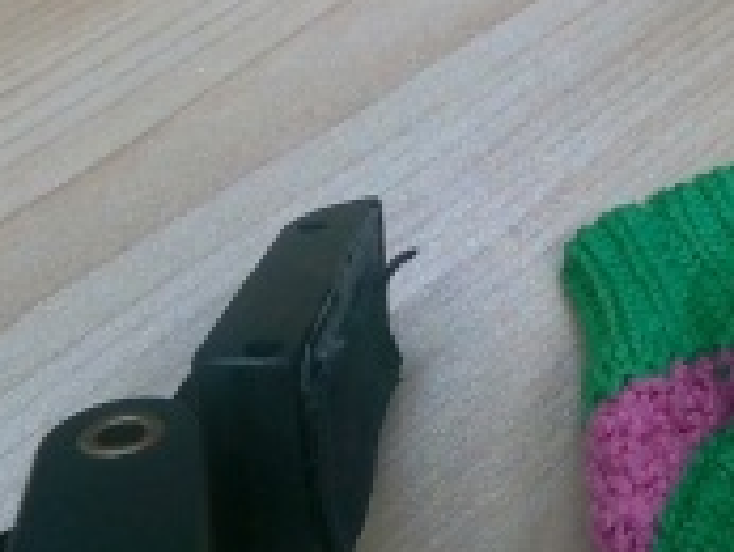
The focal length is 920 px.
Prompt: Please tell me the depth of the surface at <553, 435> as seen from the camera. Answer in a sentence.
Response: The camera is 0.105 m from the surface at <553, 435>.

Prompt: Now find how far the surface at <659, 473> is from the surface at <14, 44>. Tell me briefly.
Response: 0.102 m

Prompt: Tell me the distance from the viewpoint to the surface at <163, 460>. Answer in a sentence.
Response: Its depth is about 0.069 m.

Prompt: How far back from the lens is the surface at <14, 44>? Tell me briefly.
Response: Close to 0.135 m.

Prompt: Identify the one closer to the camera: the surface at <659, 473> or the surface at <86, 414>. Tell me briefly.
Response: Going with the surface at <86, 414>.

